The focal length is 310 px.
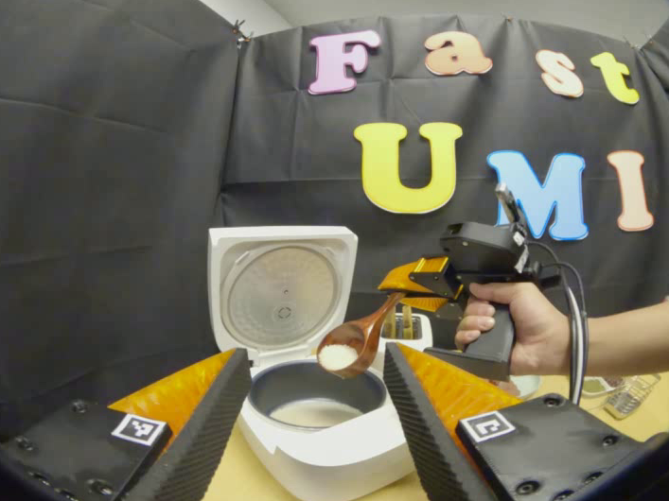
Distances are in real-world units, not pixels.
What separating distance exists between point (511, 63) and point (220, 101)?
1221 mm

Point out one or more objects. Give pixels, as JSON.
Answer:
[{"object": "wooden spoon", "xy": [352, 343]}, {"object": "small clear container", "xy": [629, 393]}, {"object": "white rice cooker", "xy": [325, 457]}]

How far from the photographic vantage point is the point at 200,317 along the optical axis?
103.0cm

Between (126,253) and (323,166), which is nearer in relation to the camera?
(126,253)

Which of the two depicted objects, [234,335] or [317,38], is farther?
[317,38]

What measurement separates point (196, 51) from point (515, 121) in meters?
1.290

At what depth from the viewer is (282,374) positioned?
1.686ft

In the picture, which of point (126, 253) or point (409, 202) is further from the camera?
point (409, 202)

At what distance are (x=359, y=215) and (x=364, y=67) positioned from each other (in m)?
0.689

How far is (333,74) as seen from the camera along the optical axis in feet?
3.372

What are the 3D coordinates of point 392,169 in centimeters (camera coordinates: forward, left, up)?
(97.6, -19.9, 30.7)

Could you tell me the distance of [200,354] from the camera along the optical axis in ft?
3.340

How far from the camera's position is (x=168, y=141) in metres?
0.866

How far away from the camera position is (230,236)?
0.401 meters

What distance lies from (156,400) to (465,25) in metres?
1.491

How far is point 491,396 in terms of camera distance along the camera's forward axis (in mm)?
92

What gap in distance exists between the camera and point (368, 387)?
518mm

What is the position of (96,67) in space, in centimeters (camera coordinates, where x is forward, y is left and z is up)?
(53.1, 72.5, 61.3)
